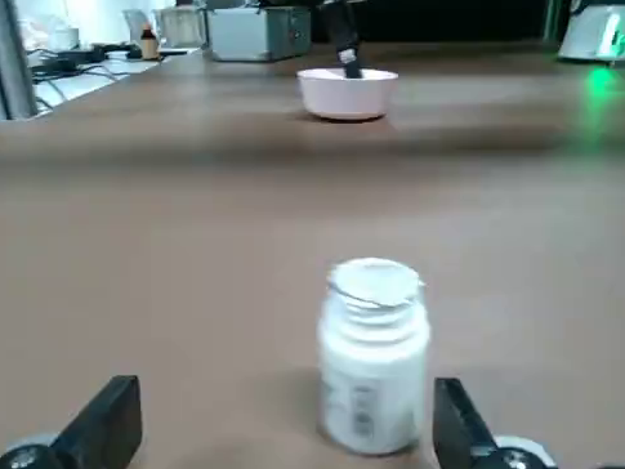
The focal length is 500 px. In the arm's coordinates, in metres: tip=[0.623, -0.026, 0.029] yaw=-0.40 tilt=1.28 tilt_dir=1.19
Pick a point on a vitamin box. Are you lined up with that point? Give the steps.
Vitamin box: at (374, 357)
Going straight down, the gripper lands at: (297, 441)
Offset right in the image ≈ 0.026 m
Offset up in the image ≈ -0.004 m
Image right, in the arm's axes = (cos(yaw), sin(yaw)) = (cos(-0.40), sin(-0.40)) = (0.921, -0.389)
Image up, in the arm's axes = (-sin(yaw), cos(yaw)) = (0.389, 0.921)
Move = offset right × image right + offset up × image up = 0.026 × (0.921, -0.389) + (-0.004) × (0.389, 0.921) = (0.022, -0.014) m
Target = tip + move = (0.623, -0.026) + (0.022, -0.014) = (0.645, -0.040) m
Length of the move = √(0.022² + (-0.014)²) = 0.026 m
Lined up (within 0.02 m)? 0.026 ≥ 0.02, so no
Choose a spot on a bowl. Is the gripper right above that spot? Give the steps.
Bowl: at (348, 93)
Going straight down, the gripper lands at: (297, 441)
Offset right in the image ≈ 0.035 m
Offset up in the image ≈ 0.445 m
Image right, in the arm's axes = (cos(yaw), sin(yaw)) = (cos(-0.40), sin(-0.40)) = (0.921, -0.389)
Image up, in the arm's axes = (-sin(yaw), cos(yaw)) = (0.389, 0.921)
Move = offset right × image right + offset up × image up = 0.035 × (0.921, -0.389) + 0.445 × (0.389, 0.921) = (0.205, 0.396) m
Target = tip + move = (0.623, -0.026) + (0.205, 0.396) = (0.828, 0.370) m
Length of the move = √(0.205² + 0.396²) = 0.446 m
Lined up (within 0.02 m)? 0.446 ≥ 0.02, so no
